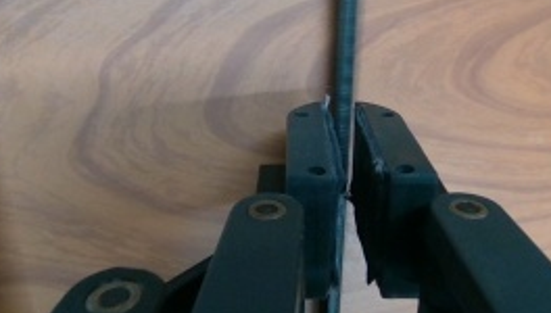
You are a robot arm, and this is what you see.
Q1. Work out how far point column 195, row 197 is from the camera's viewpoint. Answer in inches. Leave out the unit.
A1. 4.2

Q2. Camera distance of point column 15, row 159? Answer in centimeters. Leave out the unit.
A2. 9.6

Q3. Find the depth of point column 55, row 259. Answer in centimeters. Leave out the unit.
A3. 9.9

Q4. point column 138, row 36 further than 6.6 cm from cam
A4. yes

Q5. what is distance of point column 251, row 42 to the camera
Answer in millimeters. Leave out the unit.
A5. 109

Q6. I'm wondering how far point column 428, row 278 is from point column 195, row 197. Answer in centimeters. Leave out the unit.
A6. 5.6

